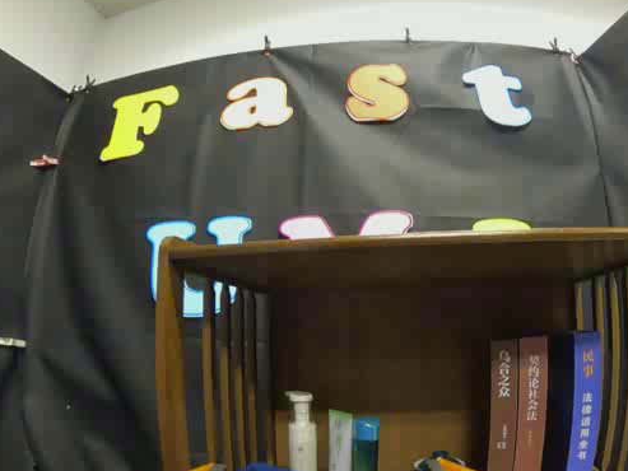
Tell me the distance from the camera to point (586, 250). Give it in m. Digits only.
Answer:
0.4
Which is closer: point (77, 337), point (412, 28)?
Answer:
point (77, 337)
What's the camera's distance to point (329, 65), in m? Digits only.
Answer:
1.4
camera to point (189, 98) distance pls
Give it in m. Digits only.
Answer:
1.4
depth from camera for point (473, 201)
Give it in m. Digits only.
Answer:
1.1
Does point (237, 26) lie beyond 2.7 meters of the camera?
Answer:
no
how far point (412, 28) from point (189, 98)
Give it in m. Digits only.
Answer:
0.9
